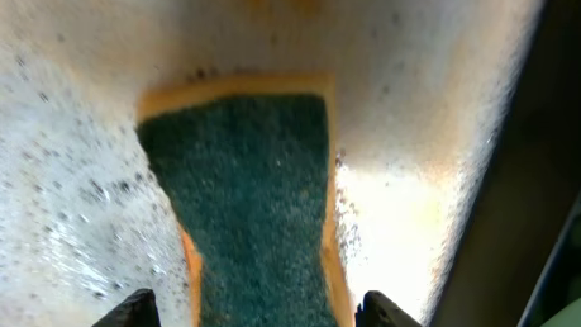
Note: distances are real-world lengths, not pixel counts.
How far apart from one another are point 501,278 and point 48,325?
0.157 metres

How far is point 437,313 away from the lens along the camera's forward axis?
15.0 cm

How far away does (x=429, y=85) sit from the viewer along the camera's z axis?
124 millimetres

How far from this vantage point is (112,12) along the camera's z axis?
0.363 feet

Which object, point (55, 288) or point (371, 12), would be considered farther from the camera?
point (55, 288)

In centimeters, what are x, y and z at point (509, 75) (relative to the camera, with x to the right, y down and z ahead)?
(6.3, -2.6, 12.5)

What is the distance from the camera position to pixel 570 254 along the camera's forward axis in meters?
0.148

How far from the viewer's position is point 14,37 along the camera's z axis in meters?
0.111

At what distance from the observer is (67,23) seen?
111 mm

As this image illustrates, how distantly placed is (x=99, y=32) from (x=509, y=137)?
0.125 meters

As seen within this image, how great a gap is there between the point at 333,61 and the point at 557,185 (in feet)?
0.249

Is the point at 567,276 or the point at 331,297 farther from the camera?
the point at 567,276

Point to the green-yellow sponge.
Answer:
(253, 236)

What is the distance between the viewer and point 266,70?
11.9 centimetres

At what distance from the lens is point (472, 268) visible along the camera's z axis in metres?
0.141

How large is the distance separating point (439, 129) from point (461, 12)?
0.034 meters

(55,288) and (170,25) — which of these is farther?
(55,288)

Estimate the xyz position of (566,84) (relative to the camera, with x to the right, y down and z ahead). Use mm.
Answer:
(78, -23, 123)
